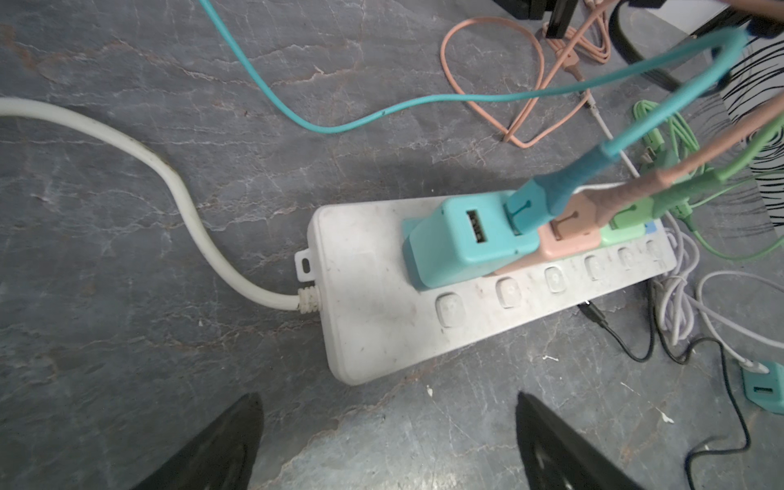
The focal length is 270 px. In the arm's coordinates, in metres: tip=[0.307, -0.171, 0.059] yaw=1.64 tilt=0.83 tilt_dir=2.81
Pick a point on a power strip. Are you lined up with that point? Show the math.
Power strip: at (390, 325)
Where the gripper would land if it went straight down: (366, 388)
Error right in the image ≈ 0.011 m
Error up in the image ≈ 0.024 m
Image right, in the arm's axes = (cos(yaw), sin(yaw)) = (cos(1.64), sin(1.64)) = (-0.069, 0.998)
Image up, in the arm's axes = (-sin(yaw), cos(yaw)) = (-0.998, -0.069)
Move = error right × image right + error up × image up = 0.011 × (-0.069, 0.998) + 0.024 × (-0.998, -0.069) = (-0.025, 0.009) m
Goal = tip + move = (0.307, -0.171) + (-0.025, 0.009) = (0.282, -0.162) m
Length of the move = √((-0.025)² + 0.009²) = 0.027 m
Lined up (within 0.02 m)? 0.027 ≥ 0.02, so no
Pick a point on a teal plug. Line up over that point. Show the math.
Teal plug: at (464, 242)
Where the gripper would land if it went straight down: (366, 388)
Error right in the image ≈ 0.019 m
Error up in the image ≈ 0.050 m
Image right, in the arm's axes = (cos(yaw), sin(yaw)) = (cos(1.64), sin(1.64)) = (-0.069, 0.998)
Image up, in the arm's axes = (-sin(yaw), cos(yaw)) = (-0.998, -0.069)
Move = error right × image right + error up × image up = 0.019 × (-0.069, 0.998) + 0.050 × (-0.998, -0.069) = (-0.051, 0.016) m
Goal = tip + move = (0.307, -0.171) + (-0.051, 0.016) = (0.256, -0.155) m
Length of the move = √((-0.051)² + 0.016²) = 0.053 m
Lined up to begin with (within 0.02 m)? 0.053 ≥ 0.02, so no
